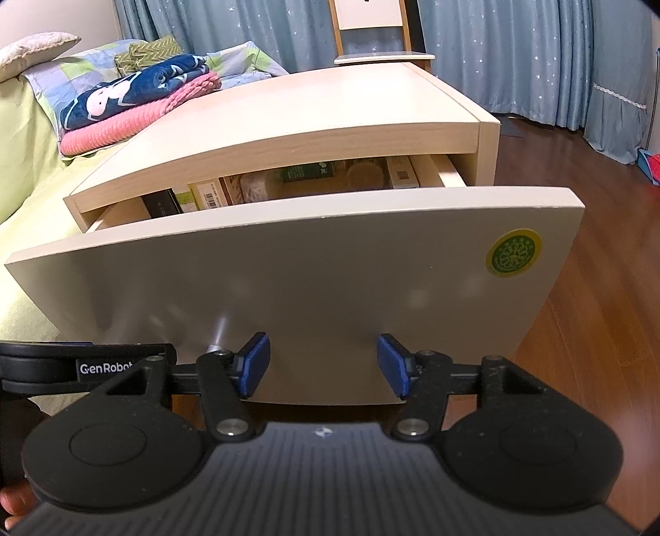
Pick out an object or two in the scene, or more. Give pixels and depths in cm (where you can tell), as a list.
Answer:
- light wooden nightstand (330, 107): 21.1 cm
- brown wooden floor (610, 264)
- dark blue blanket (136, 93): 61.3 cm
- folded pink blanket (123, 120): 64.6 cm

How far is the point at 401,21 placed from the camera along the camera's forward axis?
3.388 feet

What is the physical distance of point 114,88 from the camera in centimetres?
60.4

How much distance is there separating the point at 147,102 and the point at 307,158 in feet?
2.522

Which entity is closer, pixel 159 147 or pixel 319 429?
pixel 319 429

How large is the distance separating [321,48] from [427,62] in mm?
587

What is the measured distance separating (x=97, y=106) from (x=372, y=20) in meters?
1.189

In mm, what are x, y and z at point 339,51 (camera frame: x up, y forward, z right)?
(1006, 1162, 75)

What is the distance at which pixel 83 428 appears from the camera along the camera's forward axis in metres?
0.044

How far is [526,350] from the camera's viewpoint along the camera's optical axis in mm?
485

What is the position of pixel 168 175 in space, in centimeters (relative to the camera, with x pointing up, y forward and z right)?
(7.0, 20.1, -11.6)

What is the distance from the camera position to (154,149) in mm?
233

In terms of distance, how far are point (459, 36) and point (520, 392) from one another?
1.639m

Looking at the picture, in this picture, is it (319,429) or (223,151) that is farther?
(223,151)

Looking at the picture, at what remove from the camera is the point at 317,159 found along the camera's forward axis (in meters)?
0.188

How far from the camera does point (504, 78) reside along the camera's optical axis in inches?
46.20

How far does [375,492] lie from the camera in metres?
0.040

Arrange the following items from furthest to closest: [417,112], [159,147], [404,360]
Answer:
[159,147]
[417,112]
[404,360]
